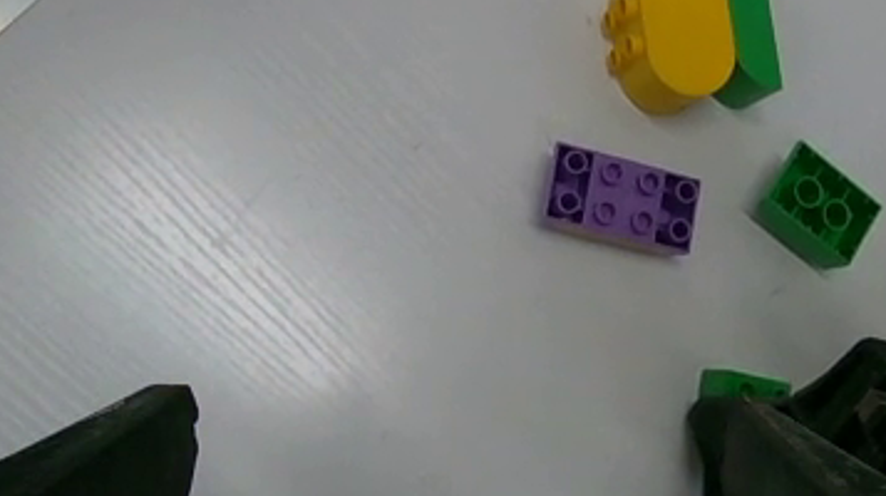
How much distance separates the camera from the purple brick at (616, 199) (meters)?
0.385 meters
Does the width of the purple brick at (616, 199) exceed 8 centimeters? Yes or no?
No
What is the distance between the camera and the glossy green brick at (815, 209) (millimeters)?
411 millimeters
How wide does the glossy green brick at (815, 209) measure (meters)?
0.045 meters
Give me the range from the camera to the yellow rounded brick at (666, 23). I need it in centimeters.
38.3 centimeters
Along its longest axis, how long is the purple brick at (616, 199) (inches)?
2.4 inches
